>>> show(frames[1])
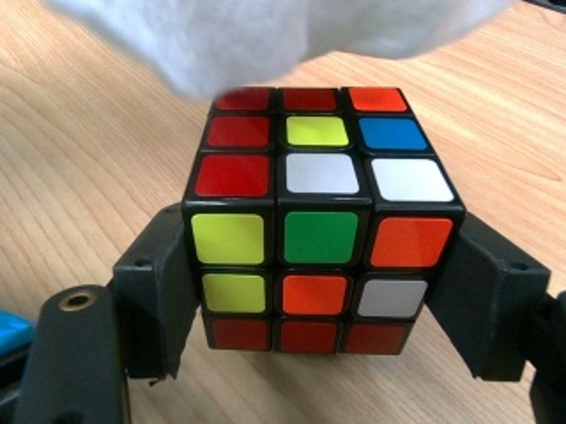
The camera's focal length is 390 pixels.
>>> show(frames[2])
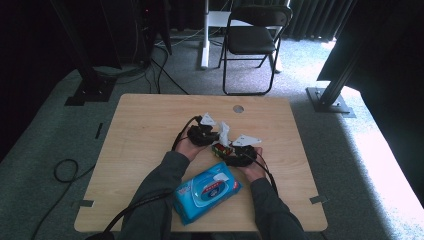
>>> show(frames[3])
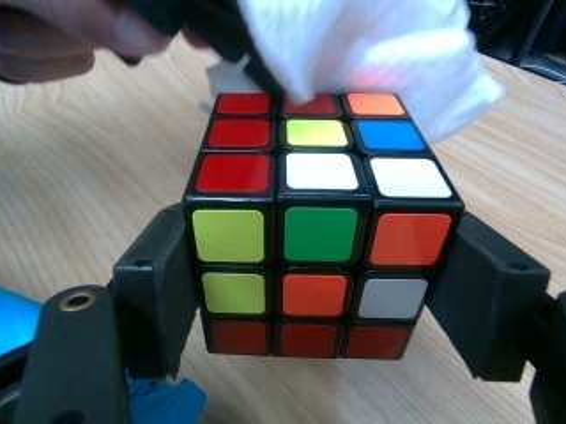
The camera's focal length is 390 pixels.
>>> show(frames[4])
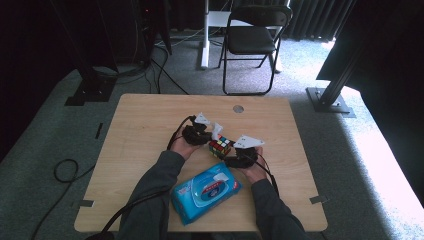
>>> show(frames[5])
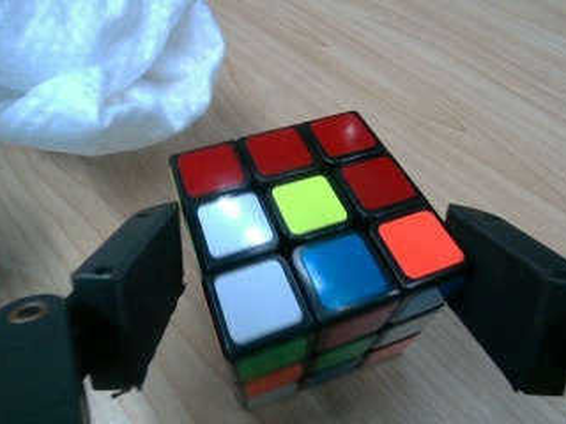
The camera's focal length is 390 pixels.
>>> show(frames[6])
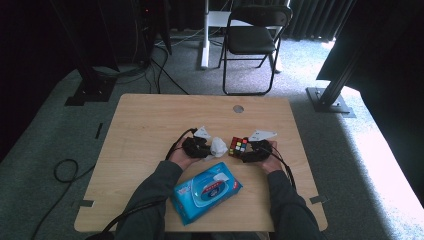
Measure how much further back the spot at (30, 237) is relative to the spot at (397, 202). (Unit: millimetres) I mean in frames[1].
87
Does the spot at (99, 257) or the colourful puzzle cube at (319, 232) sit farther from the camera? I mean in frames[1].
spot at (99, 257)
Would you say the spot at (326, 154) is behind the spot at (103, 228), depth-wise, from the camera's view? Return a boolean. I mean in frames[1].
false
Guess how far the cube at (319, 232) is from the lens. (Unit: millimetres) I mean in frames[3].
76
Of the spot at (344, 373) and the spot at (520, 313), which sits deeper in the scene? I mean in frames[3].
spot at (344, 373)
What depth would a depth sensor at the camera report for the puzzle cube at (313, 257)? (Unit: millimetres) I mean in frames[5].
74
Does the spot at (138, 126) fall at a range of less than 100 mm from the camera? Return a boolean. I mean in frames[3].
false
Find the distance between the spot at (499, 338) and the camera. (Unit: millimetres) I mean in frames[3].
67
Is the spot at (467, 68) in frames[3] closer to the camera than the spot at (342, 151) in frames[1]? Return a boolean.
false
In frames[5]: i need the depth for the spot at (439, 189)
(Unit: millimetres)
169
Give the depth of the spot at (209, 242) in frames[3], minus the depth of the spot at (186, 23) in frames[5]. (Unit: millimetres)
-52
